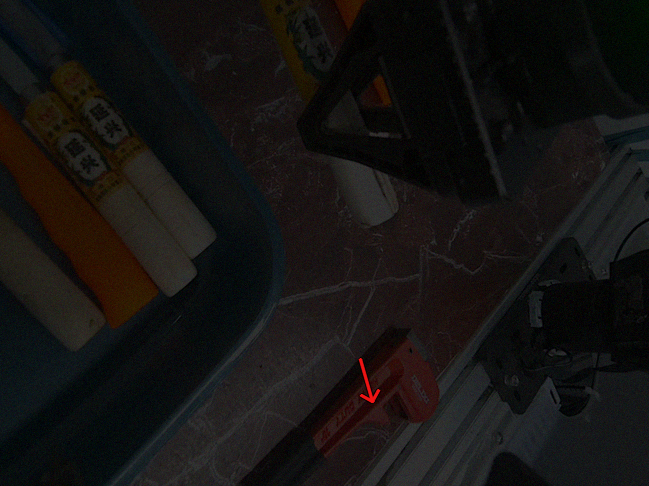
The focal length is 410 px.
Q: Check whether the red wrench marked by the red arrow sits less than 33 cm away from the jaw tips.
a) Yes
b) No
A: a
